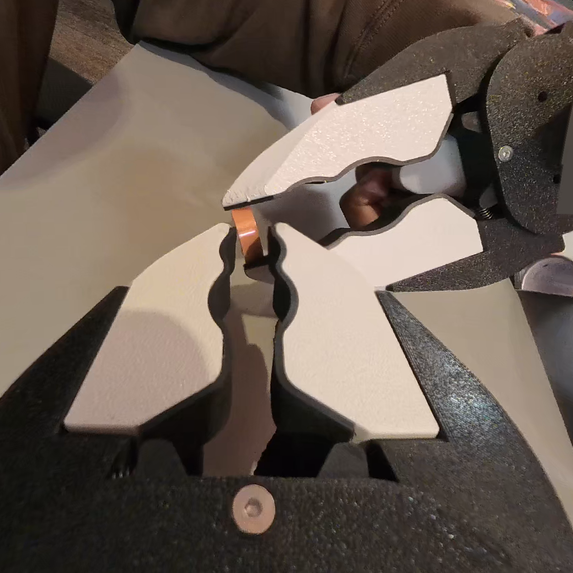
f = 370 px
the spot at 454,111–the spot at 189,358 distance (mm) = 139
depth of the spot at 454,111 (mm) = 146
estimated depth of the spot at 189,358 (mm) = 76
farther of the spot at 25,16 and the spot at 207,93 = spot at 207,93
